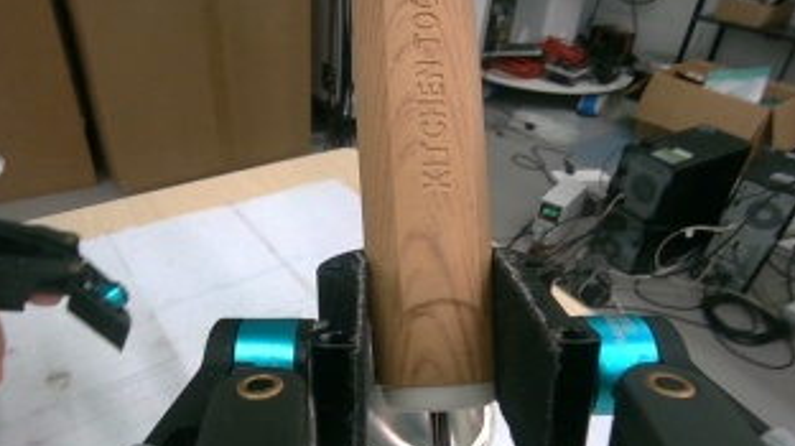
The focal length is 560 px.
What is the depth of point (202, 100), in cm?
185.3
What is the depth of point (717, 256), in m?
1.582
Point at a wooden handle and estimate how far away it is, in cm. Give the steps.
Position in the image: (414, 29)
Edges: (363, 193), (485, 186)
Span in pixels = sqrt((485 - 363)^2 + (193 - 186)^2) = 122 px
Physical span ≈ 2.2 cm
Distance from the camera = focal length * physical span / span in pixels = 560 * 2.2 / 122 = 10.1 cm
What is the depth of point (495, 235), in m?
1.855
